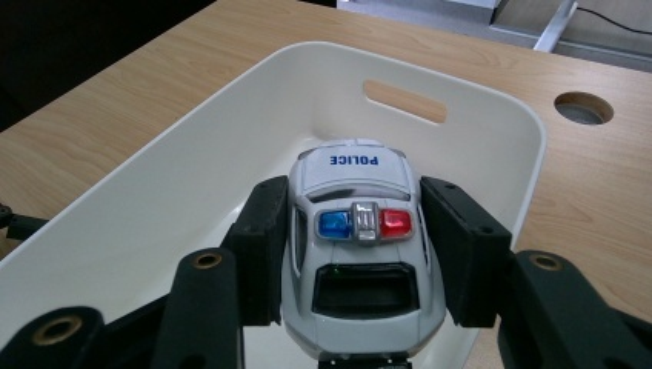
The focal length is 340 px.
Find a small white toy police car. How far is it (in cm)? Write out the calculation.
Position in the image: (363, 288)
Endpoints: (286, 251), (431, 246)
Span in the image = √((431 - 286)² + (251 - 246)²) = 145 px
True span ≈ 3.7 cm
Distance = focal length · true span / span in the image = 340 · 3.7 / 145 = 8.7 cm
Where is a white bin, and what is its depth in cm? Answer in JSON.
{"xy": [157, 211], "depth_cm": 22.8}
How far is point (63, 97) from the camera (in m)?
0.424
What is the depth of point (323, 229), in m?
0.083
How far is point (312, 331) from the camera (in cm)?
7.5
